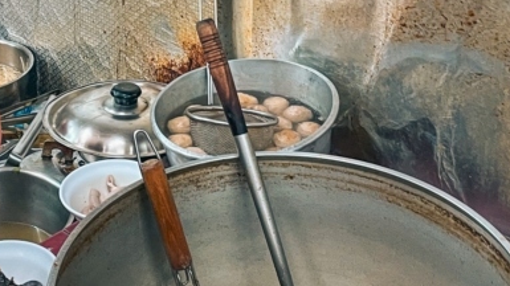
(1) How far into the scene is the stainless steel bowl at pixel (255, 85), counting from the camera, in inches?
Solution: 58.5 in
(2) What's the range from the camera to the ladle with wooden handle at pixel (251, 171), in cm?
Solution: 117.7 cm
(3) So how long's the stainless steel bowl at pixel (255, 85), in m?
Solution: 0.221 m
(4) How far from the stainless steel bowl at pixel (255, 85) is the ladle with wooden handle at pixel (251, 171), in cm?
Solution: 31.7 cm
